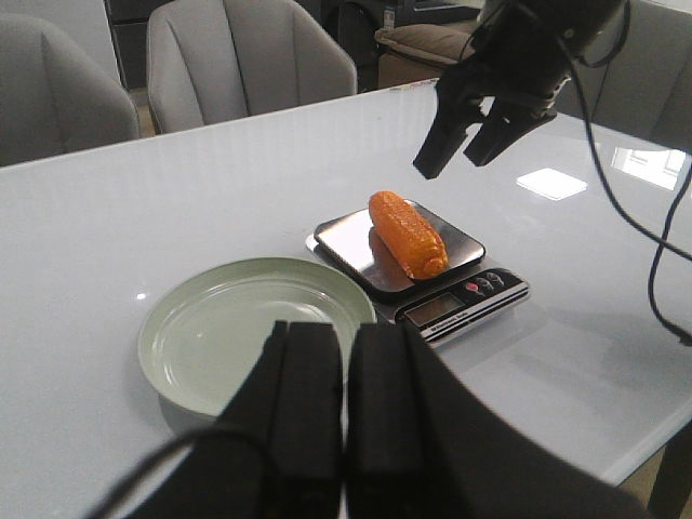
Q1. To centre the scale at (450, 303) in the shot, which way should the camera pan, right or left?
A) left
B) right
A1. B) right

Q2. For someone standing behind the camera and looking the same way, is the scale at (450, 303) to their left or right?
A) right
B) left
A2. A) right

